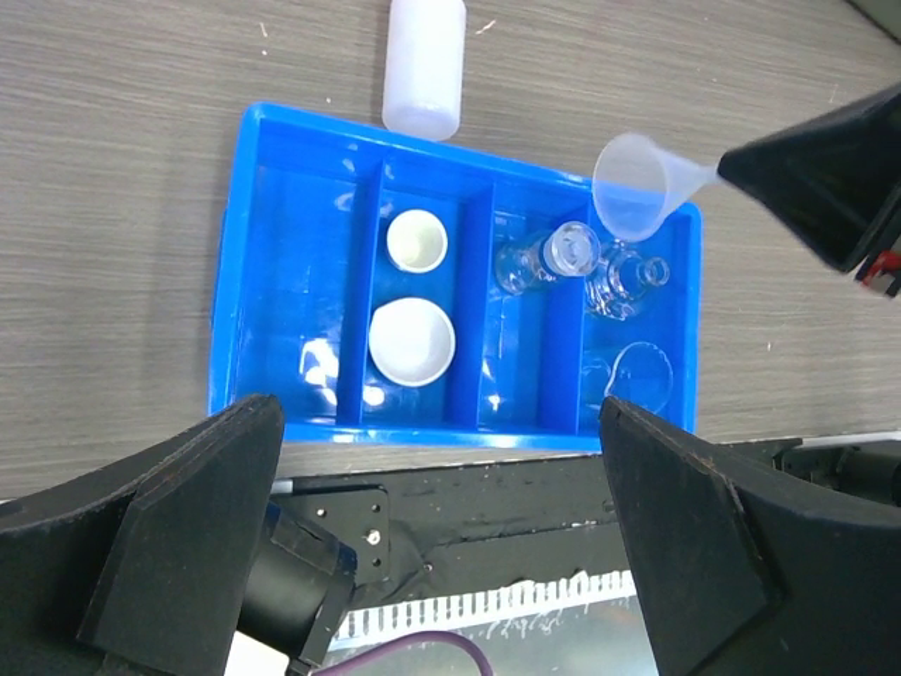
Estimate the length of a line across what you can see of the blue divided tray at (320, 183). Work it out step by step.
True size ≈ 19.3 cm
Edge pixels: (449, 444), (465, 150)
Apparent size = √((465 − 449)² + (444 − 150)²) = 294 px
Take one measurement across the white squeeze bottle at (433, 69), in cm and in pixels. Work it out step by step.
True size ≈ 5.7 cm
Edge pixels: (386, 66), (462, 71)
Apparent size = √((462 − 386)² + (71 − 66)²) = 76 px
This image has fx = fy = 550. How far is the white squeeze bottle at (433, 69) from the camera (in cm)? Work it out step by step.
Distance = focal length × true size / apparent size = 550 × 5.7 / 76 = 41.2 cm
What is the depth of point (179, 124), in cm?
38.6
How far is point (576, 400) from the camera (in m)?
0.420
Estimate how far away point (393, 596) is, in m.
0.421
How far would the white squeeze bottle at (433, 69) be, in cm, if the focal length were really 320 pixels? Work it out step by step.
Distance = focal length × true size / apparent size = 320 × 5.7 / 76 = 24.0 cm
